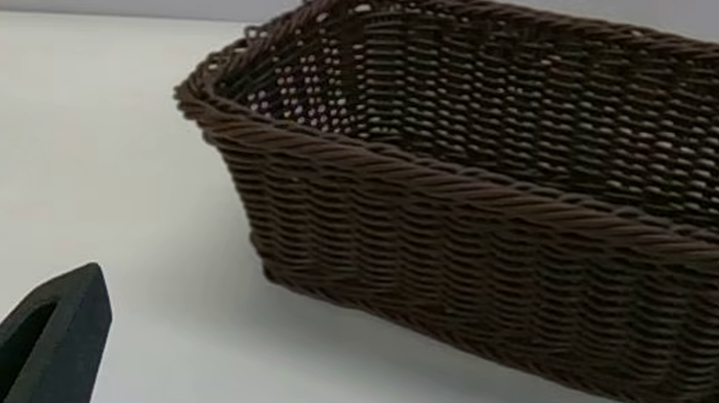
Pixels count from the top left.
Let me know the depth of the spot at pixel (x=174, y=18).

About 78.1cm from the camera.

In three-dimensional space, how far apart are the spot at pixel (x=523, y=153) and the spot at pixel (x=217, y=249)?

It comes to 19.3cm.

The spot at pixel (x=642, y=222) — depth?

Around 34.2cm.

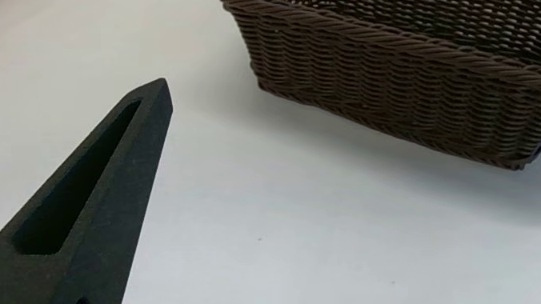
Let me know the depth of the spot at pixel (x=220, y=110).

About 45.0cm from the camera.

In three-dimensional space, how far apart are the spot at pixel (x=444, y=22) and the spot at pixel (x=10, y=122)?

It comes to 42.0cm.

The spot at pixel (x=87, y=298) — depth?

Around 8.2cm.

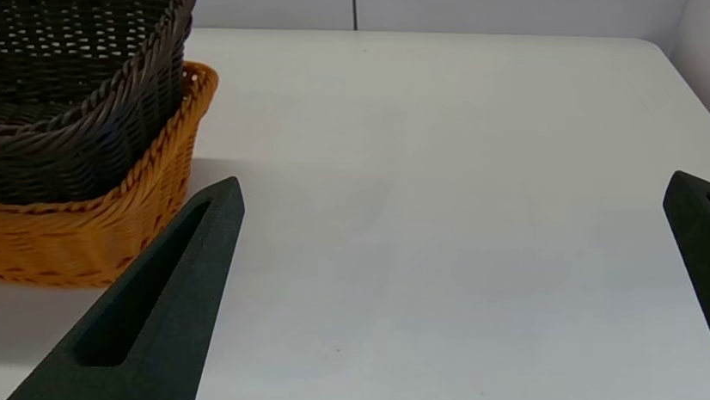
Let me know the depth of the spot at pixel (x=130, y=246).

About 36.0cm from the camera.

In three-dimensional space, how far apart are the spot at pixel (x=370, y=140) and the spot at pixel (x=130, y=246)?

It comes to 24.9cm.

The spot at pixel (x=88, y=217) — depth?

Around 31.5cm.

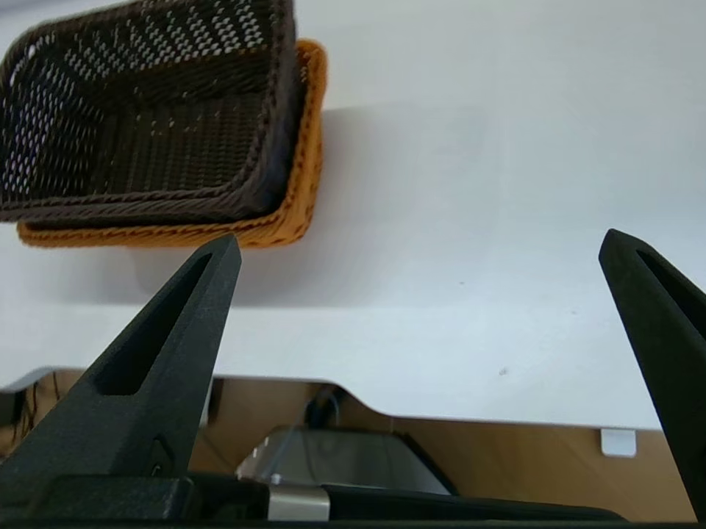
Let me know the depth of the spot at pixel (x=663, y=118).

About 38.8cm from the camera.

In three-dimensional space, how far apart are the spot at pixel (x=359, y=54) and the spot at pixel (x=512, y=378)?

It comes to 32.9cm.

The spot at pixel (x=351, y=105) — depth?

Around 43.8cm.

